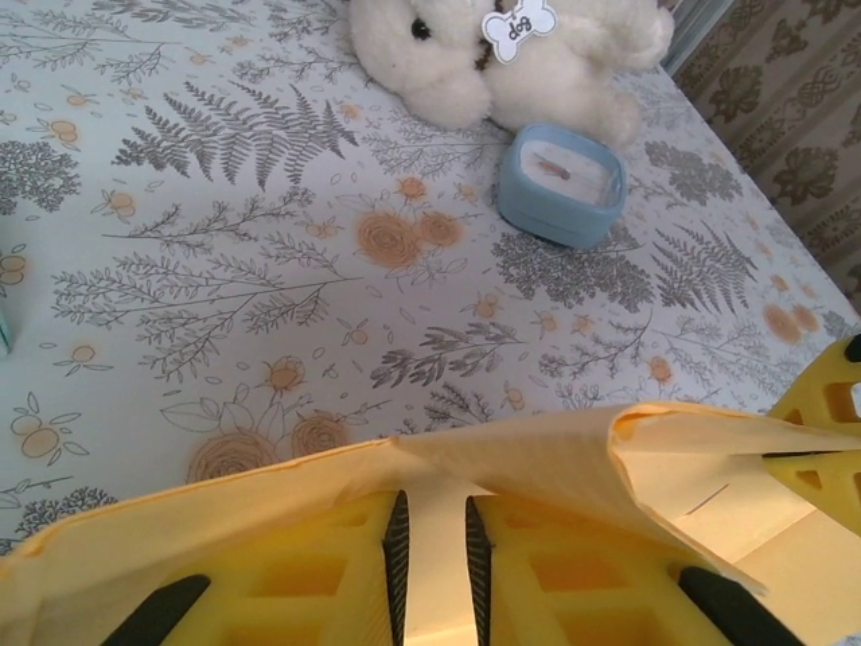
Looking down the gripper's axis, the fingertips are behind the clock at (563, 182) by 13 in.
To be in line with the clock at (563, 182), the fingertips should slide 4 in to the right.
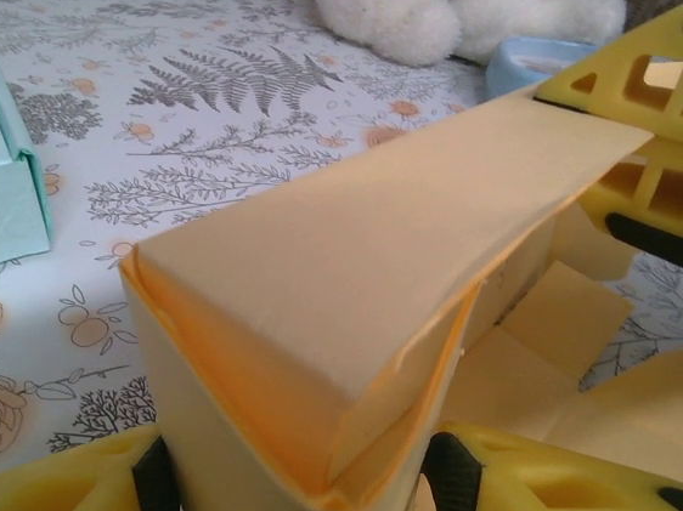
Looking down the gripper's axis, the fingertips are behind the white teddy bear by 14 in.
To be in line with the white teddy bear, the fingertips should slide 5 in to the right.
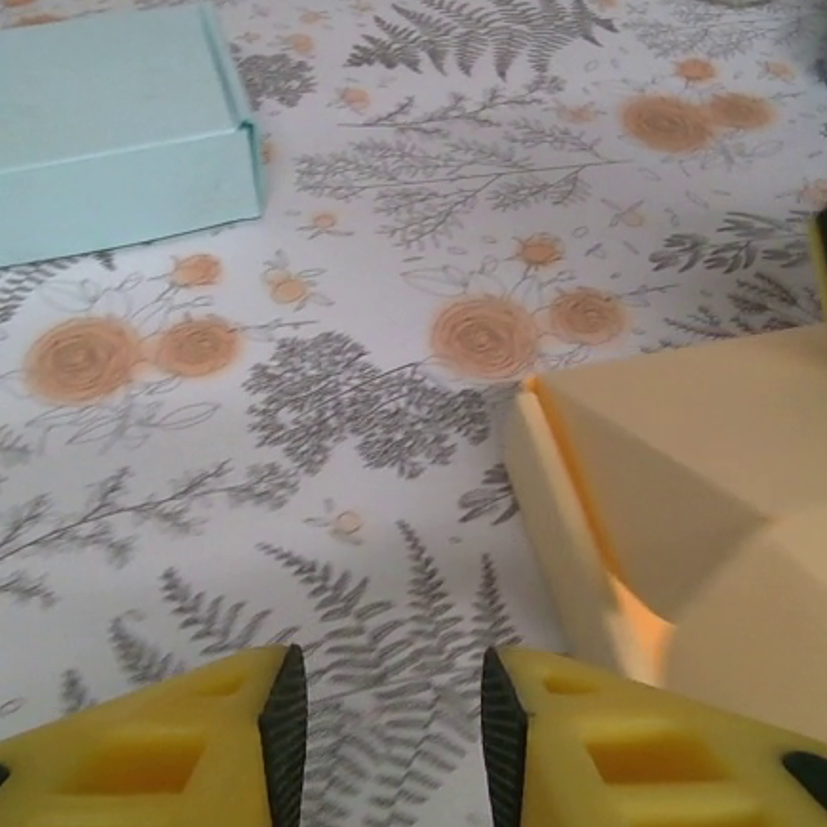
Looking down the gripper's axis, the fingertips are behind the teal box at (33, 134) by 9 in.
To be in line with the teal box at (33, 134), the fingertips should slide 5 in to the left.
